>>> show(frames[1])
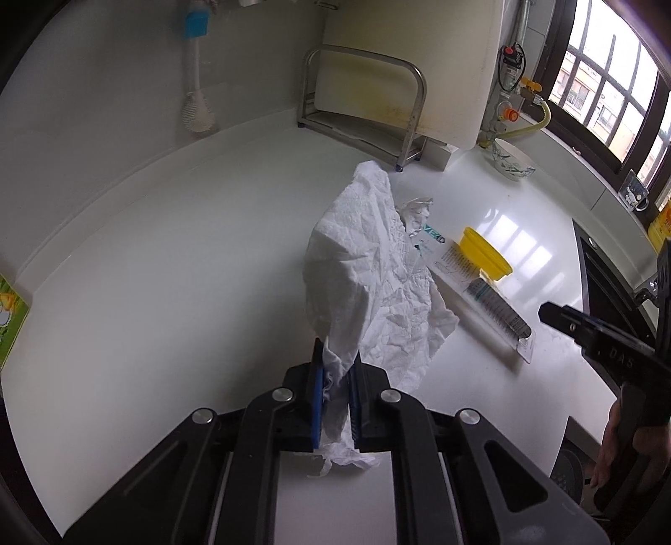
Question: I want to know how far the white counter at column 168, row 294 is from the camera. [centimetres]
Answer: 19.7

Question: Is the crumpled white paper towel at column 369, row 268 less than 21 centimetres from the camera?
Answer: Yes

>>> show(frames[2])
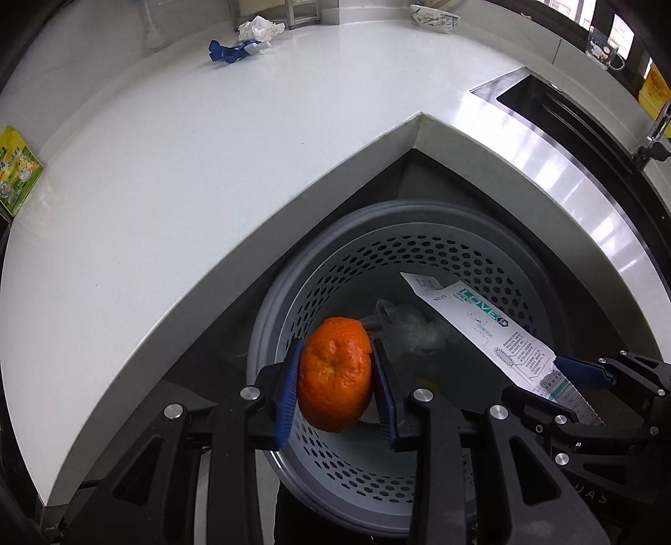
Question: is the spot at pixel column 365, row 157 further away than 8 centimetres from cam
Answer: Yes

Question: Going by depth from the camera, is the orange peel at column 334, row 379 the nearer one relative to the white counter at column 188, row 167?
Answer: Yes

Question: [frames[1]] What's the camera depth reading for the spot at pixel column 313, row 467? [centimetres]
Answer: 14.0

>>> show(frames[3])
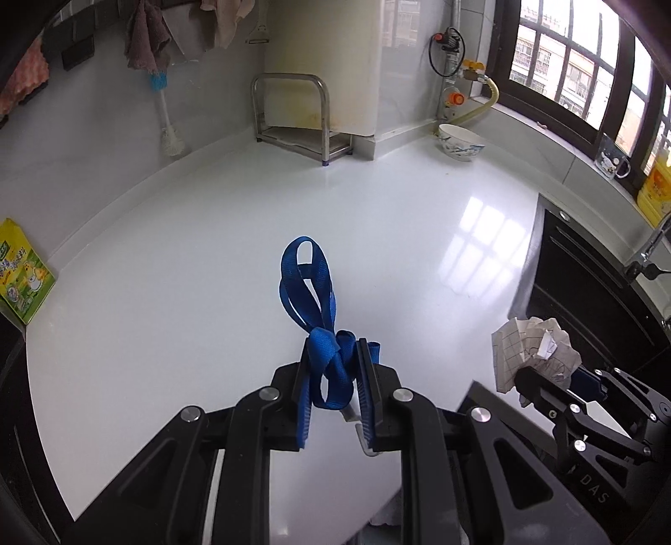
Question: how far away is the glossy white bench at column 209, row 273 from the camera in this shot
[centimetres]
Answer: 28.1

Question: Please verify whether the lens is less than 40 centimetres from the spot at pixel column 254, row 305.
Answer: Yes

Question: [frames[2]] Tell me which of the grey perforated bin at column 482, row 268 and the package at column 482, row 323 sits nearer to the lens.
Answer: package

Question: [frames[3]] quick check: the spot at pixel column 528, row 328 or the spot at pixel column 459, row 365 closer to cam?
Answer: spot at pixel column 528, row 328

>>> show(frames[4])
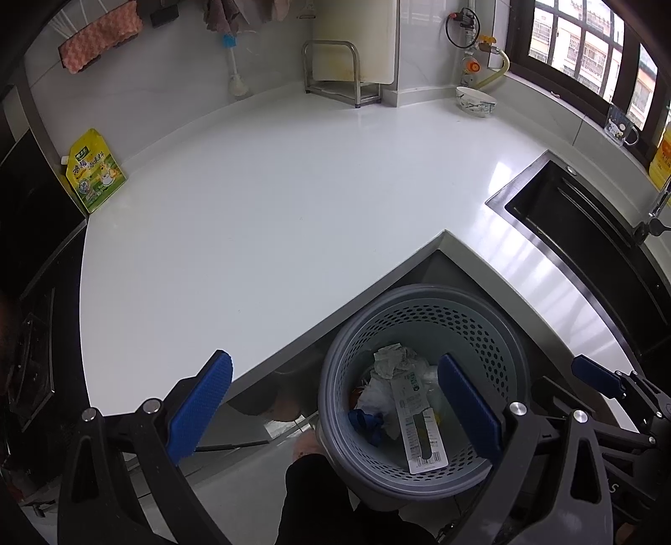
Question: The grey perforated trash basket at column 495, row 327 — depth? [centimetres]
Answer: 29.1

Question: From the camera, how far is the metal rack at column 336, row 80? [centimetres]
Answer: 48.4

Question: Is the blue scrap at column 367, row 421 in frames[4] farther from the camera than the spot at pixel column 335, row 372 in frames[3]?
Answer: Yes

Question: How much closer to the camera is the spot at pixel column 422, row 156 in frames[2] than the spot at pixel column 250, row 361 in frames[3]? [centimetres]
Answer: 3.4

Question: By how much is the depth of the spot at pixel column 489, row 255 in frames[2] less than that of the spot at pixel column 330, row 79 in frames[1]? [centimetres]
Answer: 11.6

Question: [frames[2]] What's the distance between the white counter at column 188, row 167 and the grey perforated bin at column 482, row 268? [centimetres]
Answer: 26.5

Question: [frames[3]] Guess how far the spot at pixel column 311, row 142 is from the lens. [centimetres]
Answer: 44.2

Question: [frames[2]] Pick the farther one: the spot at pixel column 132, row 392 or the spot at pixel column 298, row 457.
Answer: spot at pixel column 298, row 457

